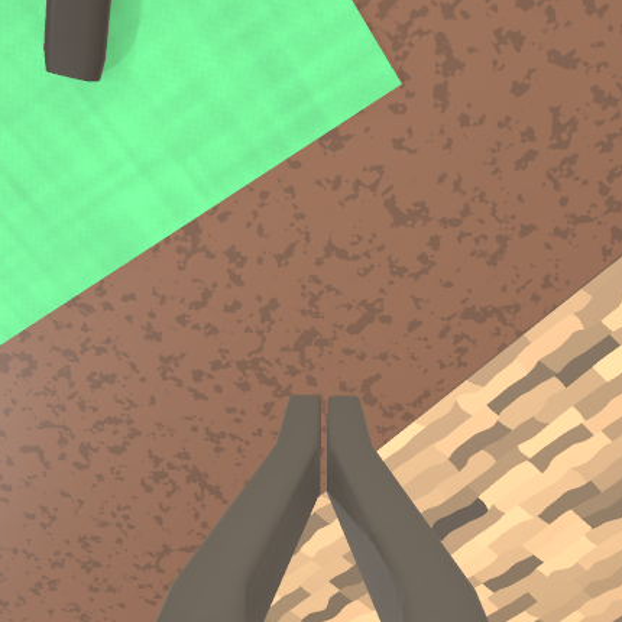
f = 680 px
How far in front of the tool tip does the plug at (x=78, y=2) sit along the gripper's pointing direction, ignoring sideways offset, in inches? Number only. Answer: 2.6
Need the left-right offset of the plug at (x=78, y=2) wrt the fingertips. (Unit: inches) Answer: left: 2.6
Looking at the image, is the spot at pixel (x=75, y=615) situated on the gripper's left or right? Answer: left
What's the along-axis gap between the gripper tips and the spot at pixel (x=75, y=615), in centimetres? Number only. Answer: 7.2
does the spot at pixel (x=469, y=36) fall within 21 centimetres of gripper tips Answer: yes
